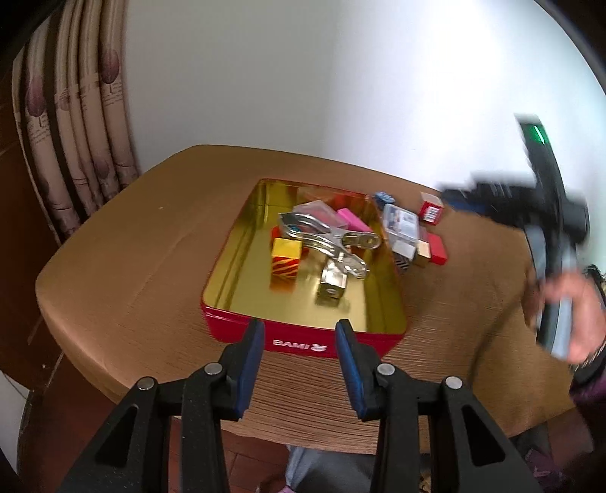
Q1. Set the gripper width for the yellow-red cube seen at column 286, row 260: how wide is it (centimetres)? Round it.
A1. 3 cm

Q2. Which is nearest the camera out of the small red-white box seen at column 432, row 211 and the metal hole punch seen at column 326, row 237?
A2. the metal hole punch

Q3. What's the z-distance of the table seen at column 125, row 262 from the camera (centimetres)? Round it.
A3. 27 cm

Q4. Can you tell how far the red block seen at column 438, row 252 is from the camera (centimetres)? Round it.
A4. 32 cm

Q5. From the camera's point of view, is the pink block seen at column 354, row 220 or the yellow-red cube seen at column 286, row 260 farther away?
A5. the pink block

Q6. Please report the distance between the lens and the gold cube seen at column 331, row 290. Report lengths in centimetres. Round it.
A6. 26 cm

